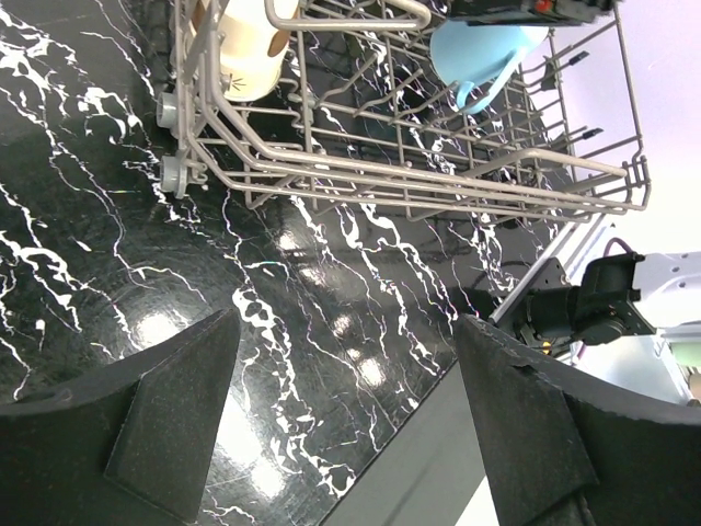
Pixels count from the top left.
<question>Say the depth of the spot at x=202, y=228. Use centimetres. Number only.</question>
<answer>35.0</answer>
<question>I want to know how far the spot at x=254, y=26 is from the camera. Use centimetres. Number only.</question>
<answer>26.9</answer>
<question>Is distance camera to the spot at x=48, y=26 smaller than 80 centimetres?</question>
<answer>Yes</answer>
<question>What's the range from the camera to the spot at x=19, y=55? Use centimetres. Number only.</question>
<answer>30.1</answer>
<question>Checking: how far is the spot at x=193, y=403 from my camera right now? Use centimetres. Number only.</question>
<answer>10.8</answer>
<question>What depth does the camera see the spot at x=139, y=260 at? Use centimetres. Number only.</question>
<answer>32.0</answer>
